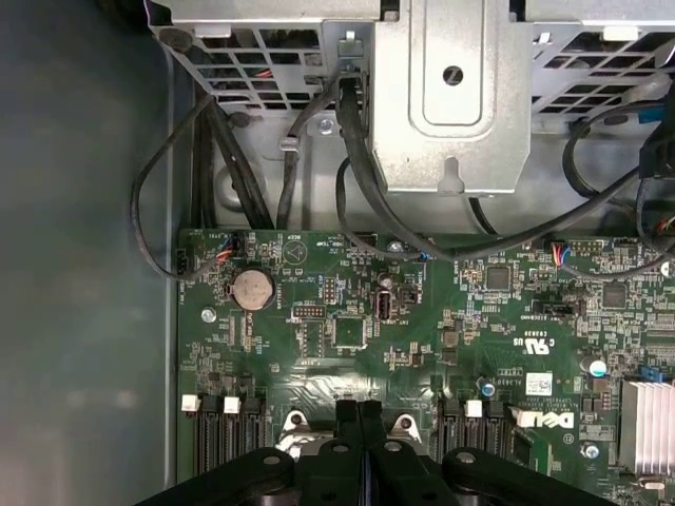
- What distance separates the grey drive cage at x=454, y=95 from the camera? (in centimetres) No need to be exact. Answer in a sentence.
- The distance between the camera and the grey drive cage at x=454, y=95 comes out to 13 cm.
- What distance separates the point at x=224, y=383 from the camera? (in centimetres) No need to be exact. Answer in a sentence.
- The distance between the camera and the point at x=224, y=383 comes out to 21 cm.
- What distance separates the point at x=71, y=284 from the camera? (in centimetres) No need to be exact. Answer in a sentence.
- The distance between the camera and the point at x=71, y=284 comes out to 13 cm.
- What distance separates the point at x=190, y=51 from the camera? (in centimetres) No need to be exact. Answer in a sentence.
- The distance between the camera and the point at x=190, y=51 comes out to 15 cm.
- What distance separates the point at x=410, y=458 from the camera? (in centimetres) No need to be exact. Answer in a sentence.
- The distance between the camera and the point at x=410, y=458 comes out to 11 cm.
- What distance separates the point at x=275, y=94 from the camera? (in centimetres) No need to be exact. Answer in a sentence.
- The distance between the camera and the point at x=275, y=94 comes out to 20 cm.
- how far apart the point at x=410, y=458 and the point at x=190, y=51
(in centimetres) No need to be exact. Answer in a sentence.
- The distance from the point at x=410, y=458 to the point at x=190, y=51 is 15 cm.
- How far is the point at x=503, y=393 from me, looking through this camera? (in centimetres) No need to be exact. Answer in a sentence.
- The point at x=503, y=393 sits 21 cm from the camera.
